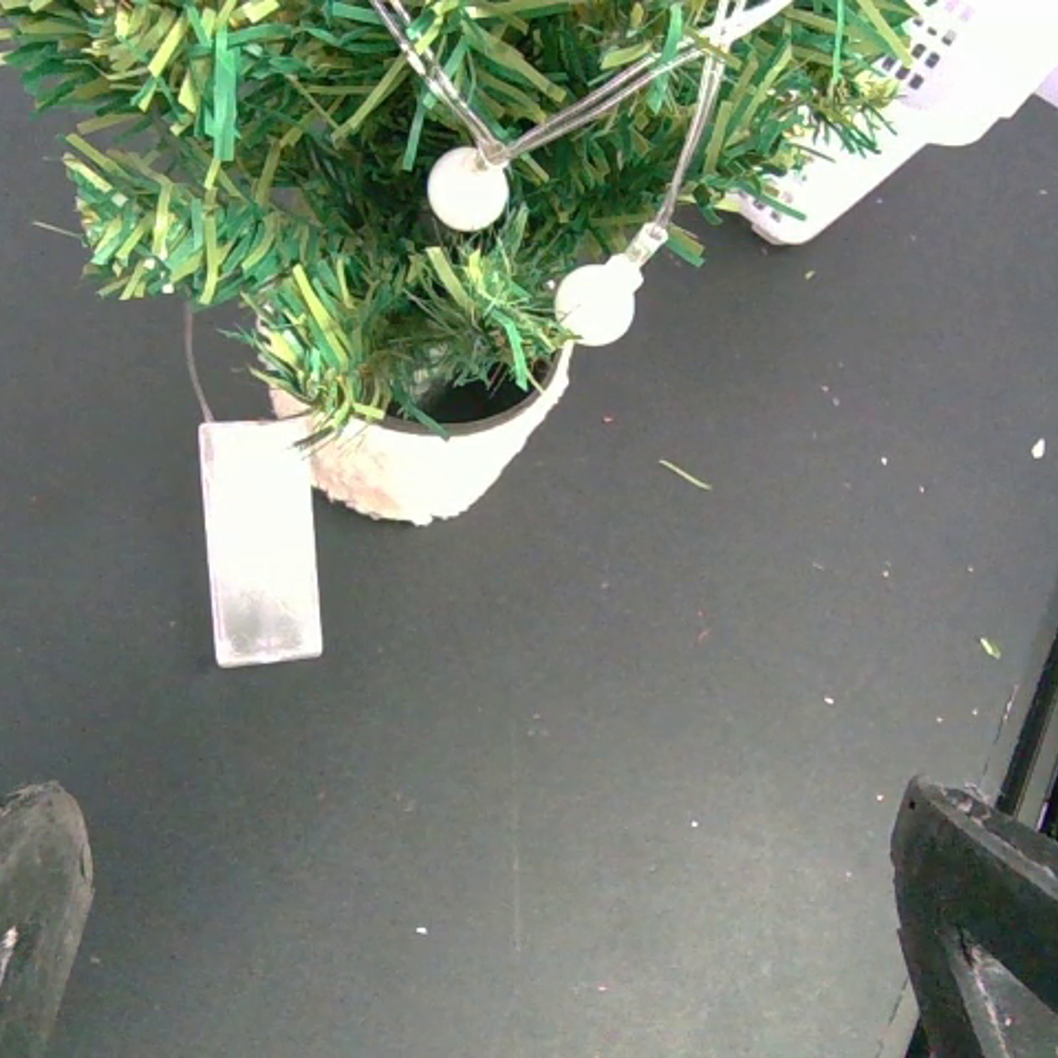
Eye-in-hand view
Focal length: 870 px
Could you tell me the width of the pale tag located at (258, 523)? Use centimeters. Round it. My estimate is 3 cm.
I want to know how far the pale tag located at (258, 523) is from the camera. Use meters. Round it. Roughly 0.28 m.
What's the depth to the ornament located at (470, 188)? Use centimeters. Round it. Close to 16 cm.
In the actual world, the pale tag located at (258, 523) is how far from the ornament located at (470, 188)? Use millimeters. About 152 mm apart.
